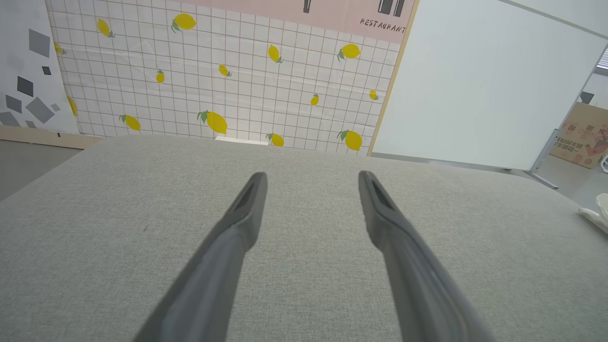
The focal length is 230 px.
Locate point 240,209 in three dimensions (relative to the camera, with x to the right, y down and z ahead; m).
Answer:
(-0.024, 0.018, 0.088)

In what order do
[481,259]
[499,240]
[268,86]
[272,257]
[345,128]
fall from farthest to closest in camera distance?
1. [345,128]
2. [268,86]
3. [499,240]
4. [481,259]
5. [272,257]

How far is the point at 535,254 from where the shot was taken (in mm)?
305

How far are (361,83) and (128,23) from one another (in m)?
0.849

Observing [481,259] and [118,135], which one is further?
[118,135]

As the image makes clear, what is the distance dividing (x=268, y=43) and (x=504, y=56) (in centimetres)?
108.5

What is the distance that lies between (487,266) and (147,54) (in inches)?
42.53

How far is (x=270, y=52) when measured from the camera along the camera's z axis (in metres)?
0.834

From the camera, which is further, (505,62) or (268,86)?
(505,62)

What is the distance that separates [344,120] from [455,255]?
75.5 centimetres

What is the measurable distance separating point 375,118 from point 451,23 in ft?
1.693

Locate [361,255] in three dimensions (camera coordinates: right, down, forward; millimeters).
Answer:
(66, 104, 260)

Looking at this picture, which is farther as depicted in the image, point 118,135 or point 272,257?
point 118,135

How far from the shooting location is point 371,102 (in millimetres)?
948

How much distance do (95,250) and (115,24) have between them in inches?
34.74

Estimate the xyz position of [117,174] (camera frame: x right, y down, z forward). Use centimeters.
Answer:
(-27.3, 1.6, 33.1)

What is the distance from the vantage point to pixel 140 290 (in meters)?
0.197

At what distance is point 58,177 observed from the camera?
0.315 m

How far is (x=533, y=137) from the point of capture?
49.89 inches

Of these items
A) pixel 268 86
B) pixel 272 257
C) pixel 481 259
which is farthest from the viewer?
pixel 268 86

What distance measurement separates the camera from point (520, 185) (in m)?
0.523

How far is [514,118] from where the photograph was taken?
1.196 metres

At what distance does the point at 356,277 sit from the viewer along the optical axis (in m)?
0.237
